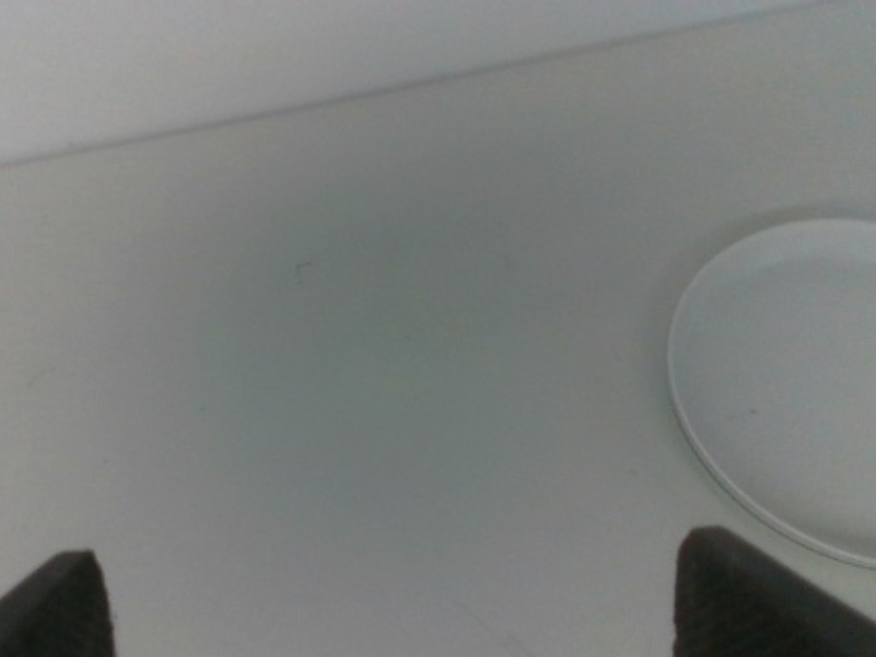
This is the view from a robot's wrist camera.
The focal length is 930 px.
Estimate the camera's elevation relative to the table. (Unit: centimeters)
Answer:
40.5 cm
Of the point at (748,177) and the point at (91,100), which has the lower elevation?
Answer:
the point at (748,177)
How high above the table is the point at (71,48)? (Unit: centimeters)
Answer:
7.9 cm
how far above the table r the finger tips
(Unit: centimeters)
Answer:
29.0 cm
